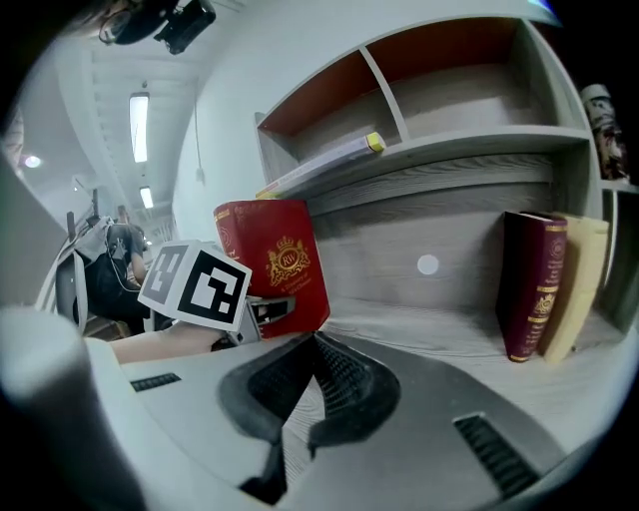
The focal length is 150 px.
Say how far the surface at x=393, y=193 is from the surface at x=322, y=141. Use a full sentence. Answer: A straight line from the surface at x=393, y=193 to the surface at x=322, y=141 would be 9 inches long.
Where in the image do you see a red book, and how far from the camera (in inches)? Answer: x=275, y=264, 9 inches
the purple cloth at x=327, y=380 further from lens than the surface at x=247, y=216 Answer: The camera can't see the purple cloth from here.
